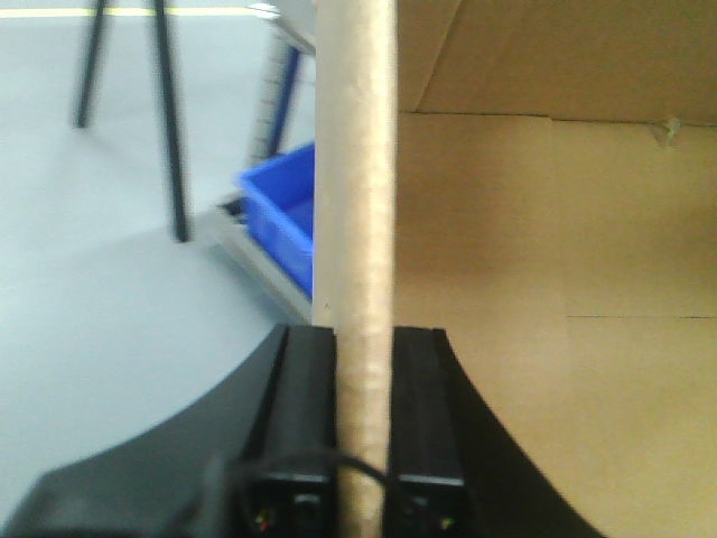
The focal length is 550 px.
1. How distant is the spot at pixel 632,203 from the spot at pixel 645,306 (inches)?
2.6 inches.
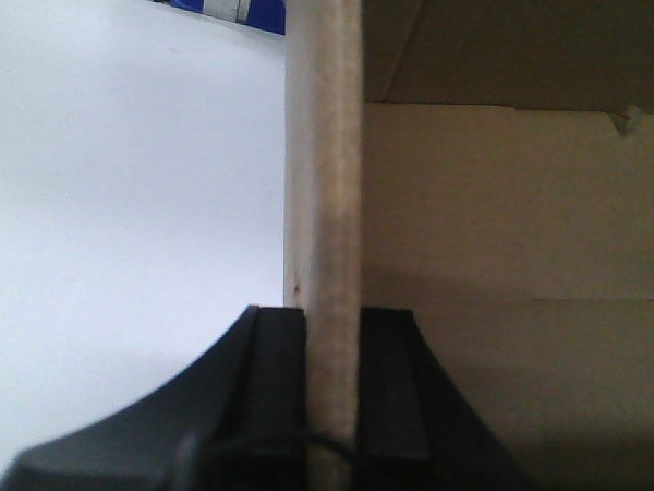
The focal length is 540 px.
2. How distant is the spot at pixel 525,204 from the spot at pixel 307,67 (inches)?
10.2 inches.
